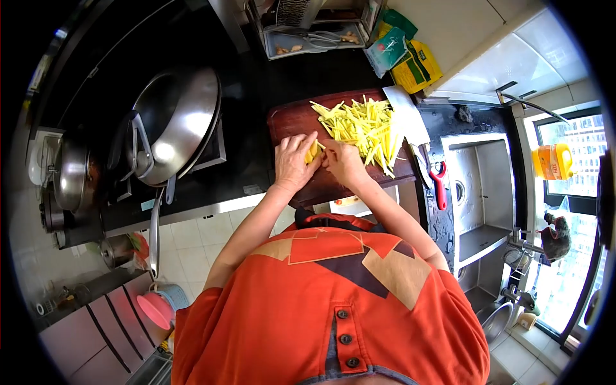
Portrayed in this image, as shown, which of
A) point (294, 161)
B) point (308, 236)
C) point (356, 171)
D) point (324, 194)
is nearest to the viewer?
point (308, 236)

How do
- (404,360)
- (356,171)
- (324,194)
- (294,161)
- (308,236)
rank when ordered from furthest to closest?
(324,194)
(294,161)
(356,171)
(308,236)
(404,360)

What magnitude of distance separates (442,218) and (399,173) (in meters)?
0.215

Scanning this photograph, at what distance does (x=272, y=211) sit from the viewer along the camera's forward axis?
0.398m

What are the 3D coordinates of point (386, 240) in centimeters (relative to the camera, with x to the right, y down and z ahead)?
(10.9, 5.8, 26.5)

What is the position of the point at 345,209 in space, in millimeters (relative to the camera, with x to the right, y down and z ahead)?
(111, 30, 625)

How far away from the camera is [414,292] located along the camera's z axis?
0.196m

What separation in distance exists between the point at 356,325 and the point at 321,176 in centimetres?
34.7

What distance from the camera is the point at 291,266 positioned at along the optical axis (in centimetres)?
23.9

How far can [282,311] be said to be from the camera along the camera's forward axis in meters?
0.193

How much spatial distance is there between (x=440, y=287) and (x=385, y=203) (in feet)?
0.597

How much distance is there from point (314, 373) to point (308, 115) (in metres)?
0.494

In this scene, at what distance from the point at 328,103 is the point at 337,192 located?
22.5 cm

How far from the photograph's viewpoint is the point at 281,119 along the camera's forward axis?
0.461 m

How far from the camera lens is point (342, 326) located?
0.590 feet

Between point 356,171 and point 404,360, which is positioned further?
point 356,171

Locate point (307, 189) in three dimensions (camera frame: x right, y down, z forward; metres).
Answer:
(-0.007, -0.024, 0.469)

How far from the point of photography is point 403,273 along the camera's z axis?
0.218 meters

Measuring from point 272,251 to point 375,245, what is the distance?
141 mm

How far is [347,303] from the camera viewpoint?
0.675ft

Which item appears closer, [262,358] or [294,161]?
[262,358]

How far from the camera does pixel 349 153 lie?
1.195ft
